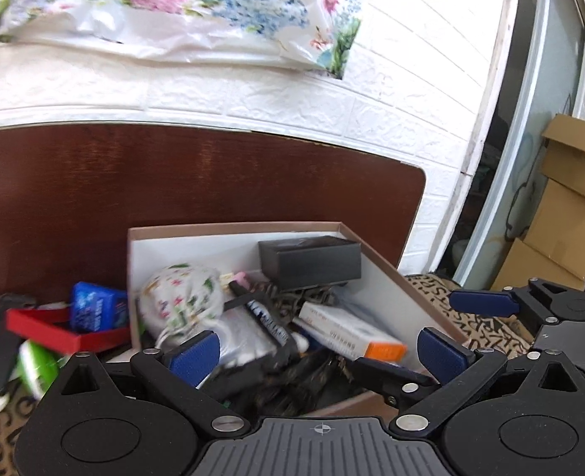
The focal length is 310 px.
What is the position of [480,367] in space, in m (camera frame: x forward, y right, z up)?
(0.075, 0.055, -0.038)

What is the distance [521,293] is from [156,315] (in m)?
0.29

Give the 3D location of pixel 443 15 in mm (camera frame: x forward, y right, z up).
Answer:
(452, 283, 449)

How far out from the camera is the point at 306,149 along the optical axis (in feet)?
1.36

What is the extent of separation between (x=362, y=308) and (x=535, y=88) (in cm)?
95.2

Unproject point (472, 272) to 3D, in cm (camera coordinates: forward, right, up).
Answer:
(96.5, 62.6, -11.4)

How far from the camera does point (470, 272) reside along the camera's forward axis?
94.7cm

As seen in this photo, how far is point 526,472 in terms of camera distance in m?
0.03

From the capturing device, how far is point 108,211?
0.32 metres

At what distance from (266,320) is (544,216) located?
1.16 meters

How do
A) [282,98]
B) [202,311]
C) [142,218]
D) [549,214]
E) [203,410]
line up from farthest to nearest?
[549,214] → [282,98] → [142,218] → [202,311] → [203,410]

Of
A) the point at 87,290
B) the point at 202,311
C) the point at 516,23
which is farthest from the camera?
the point at 516,23

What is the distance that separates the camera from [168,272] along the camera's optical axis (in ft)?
0.94

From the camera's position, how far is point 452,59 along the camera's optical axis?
0.52m

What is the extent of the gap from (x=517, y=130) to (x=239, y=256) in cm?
87.3

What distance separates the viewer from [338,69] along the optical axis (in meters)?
0.36

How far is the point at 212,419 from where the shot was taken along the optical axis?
0.06 m

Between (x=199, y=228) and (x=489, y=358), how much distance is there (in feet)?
1.14

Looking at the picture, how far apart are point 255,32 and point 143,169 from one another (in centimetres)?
20.4

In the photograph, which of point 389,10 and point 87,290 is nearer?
point 87,290

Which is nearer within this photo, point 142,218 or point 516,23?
point 142,218

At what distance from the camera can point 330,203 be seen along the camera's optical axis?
1.549 feet

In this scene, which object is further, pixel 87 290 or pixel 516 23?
pixel 516 23
